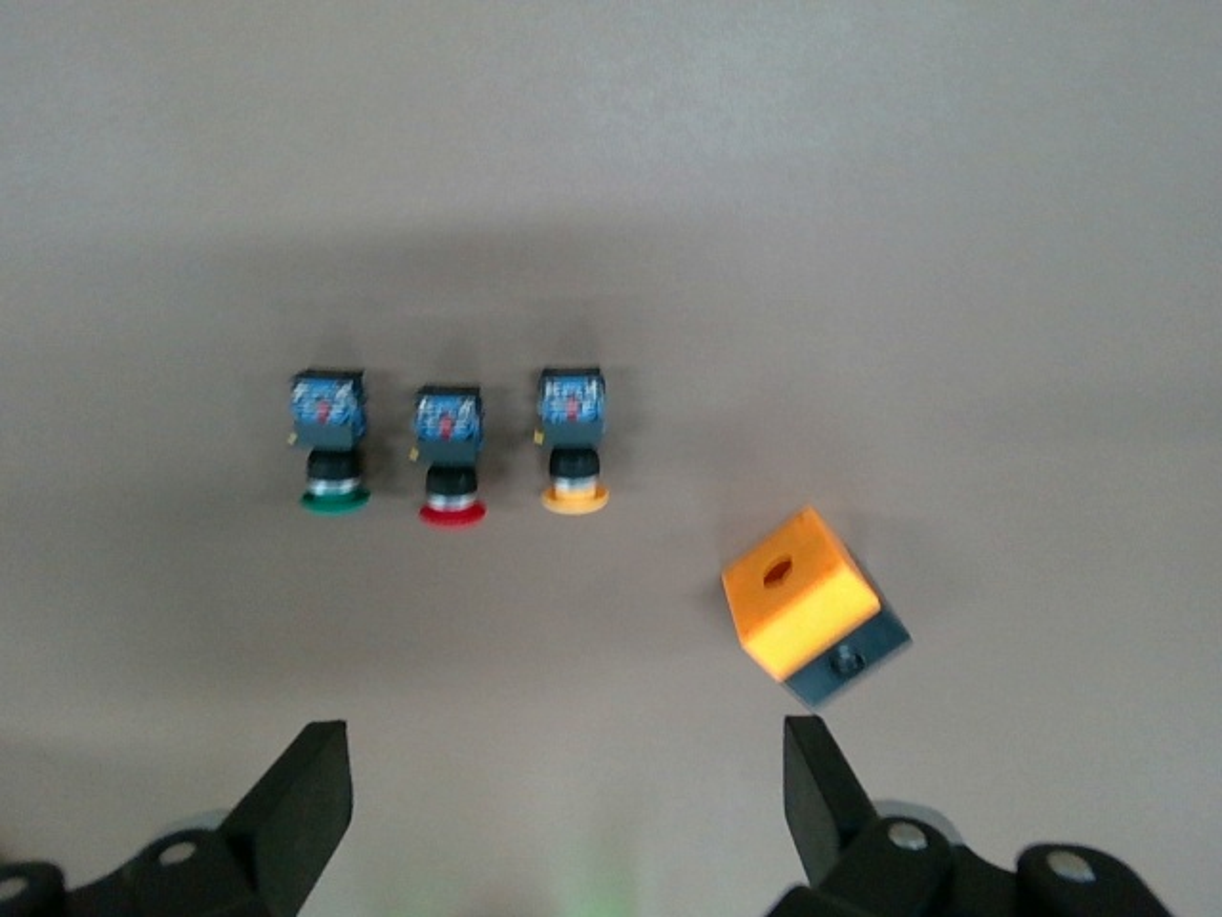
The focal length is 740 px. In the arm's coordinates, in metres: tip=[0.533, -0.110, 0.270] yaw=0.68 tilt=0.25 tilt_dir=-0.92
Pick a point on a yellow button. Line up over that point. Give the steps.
Yellow button: at (573, 451)
Spot straight below the gripper: (593, 404)
Gap right in the image: about -0.012 m
Gap up in the image: about -0.029 m
Image right, in the arm's axes = (cos(yaw), sin(yaw)) = (cos(0.68), sin(0.68)) = (0.778, 0.629)
Image up, in the arm's axes = (-sin(yaw), cos(yaw)) = (-0.629, 0.778)
Move = gap right * image right + gap up * image up = -0.012 * (0.778, 0.629) + (-0.029) * (-0.629, 0.778) = (0.009, -0.030) m
Target = tip + move = (0.533, -0.110) + (0.009, -0.030) = (0.542, -0.140) m
Length of the move = sqrt(0.009^2 + (-0.030)^2) = 0.031 m
Already lined up (within 0.02 m)? 0.031 >= 0.02, so no
